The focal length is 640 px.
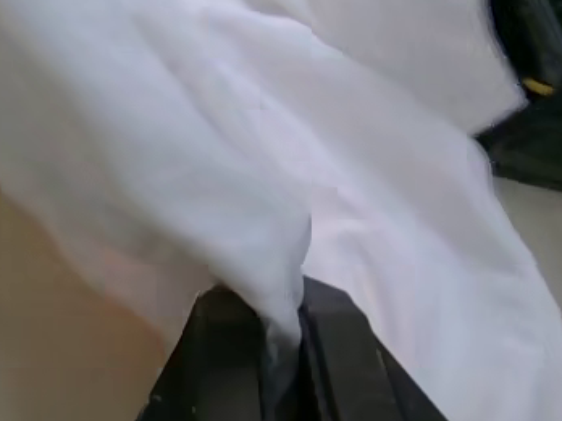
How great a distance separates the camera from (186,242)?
73 millimetres

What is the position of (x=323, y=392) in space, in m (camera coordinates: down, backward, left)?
(0.019, -0.066, -0.004)

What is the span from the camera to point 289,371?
72 mm

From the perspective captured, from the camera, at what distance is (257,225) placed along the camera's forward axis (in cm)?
7.5

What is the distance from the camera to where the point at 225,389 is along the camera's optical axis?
6.4cm

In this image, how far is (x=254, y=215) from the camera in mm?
76

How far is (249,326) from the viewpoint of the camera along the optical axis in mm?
70

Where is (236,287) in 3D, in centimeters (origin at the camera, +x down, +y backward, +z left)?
(0.9, -7.3, 0.5)

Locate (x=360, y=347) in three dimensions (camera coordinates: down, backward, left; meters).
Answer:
(0.015, -0.071, -0.009)

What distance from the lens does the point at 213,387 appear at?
6.4 cm

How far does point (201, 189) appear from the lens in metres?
0.074

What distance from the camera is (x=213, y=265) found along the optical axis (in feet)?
0.240
